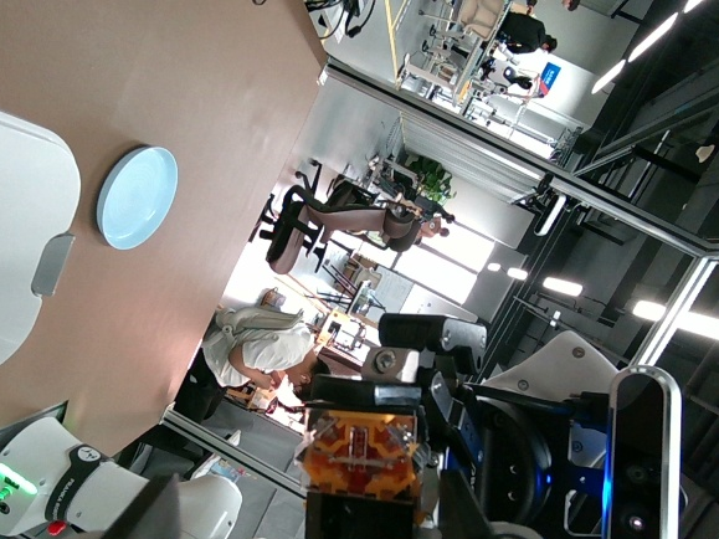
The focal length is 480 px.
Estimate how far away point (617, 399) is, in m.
0.186
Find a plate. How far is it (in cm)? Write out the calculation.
Location: (137, 193)
Edge pixels: (112, 245), (161, 148)
Apparent size = sqrt((161 - 112)**2 + (245 - 148)**2) = 109 px
Physical size ~ 18.0 cm
Distance from the camera = focal length * physical size / apparent size = 480 * 18.0 / 109 = 79.3 cm
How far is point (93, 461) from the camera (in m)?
0.825
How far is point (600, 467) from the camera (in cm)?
20.4
